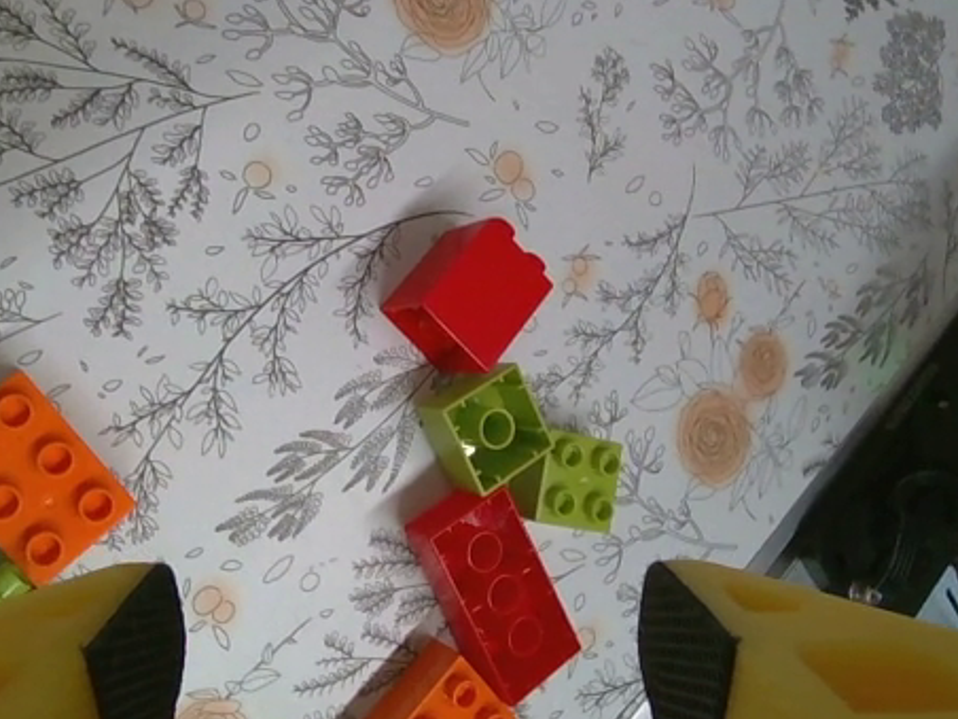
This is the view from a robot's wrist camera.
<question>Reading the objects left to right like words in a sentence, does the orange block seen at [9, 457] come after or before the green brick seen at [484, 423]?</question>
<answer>before</answer>
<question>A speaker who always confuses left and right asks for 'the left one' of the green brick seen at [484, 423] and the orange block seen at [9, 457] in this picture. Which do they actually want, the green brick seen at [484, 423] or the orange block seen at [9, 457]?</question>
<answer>the green brick</answer>
